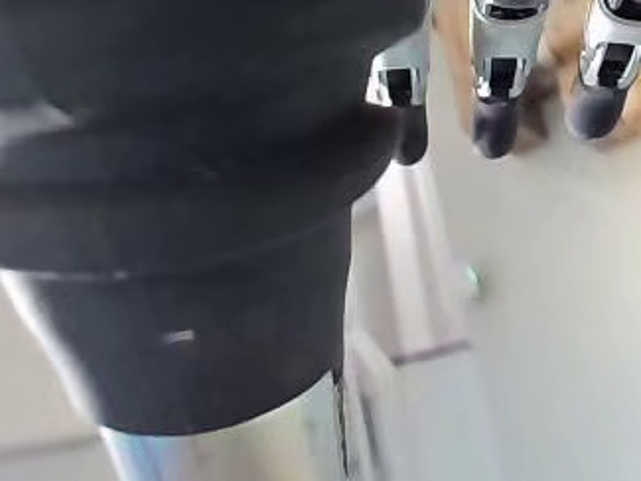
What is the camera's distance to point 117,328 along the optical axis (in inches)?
2.72

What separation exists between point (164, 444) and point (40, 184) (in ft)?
0.114

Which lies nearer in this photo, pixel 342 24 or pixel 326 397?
pixel 342 24

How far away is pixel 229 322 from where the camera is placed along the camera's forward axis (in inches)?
2.75

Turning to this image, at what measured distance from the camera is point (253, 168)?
63 mm

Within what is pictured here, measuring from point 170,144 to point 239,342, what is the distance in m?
0.025

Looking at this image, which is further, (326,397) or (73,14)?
(326,397)

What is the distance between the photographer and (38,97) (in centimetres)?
5.0

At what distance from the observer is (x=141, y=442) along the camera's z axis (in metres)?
0.077

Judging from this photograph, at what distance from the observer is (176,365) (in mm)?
71

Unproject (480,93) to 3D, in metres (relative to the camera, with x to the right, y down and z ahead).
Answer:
(0.043, -0.039, 0.159)

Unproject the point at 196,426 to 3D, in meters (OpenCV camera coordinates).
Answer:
(-0.015, 0.024, 0.077)

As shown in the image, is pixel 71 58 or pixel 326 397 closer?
pixel 71 58

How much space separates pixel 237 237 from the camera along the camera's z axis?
6.3 cm

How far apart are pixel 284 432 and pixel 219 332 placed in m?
0.021

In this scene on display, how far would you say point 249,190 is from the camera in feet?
0.206

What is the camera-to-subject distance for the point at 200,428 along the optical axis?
0.253ft

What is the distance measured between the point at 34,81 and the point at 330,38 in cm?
2.4

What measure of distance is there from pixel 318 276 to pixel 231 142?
2.1 centimetres

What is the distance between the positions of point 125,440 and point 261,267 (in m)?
0.029

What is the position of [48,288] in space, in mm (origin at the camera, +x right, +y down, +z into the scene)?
(-29, 5, 70)
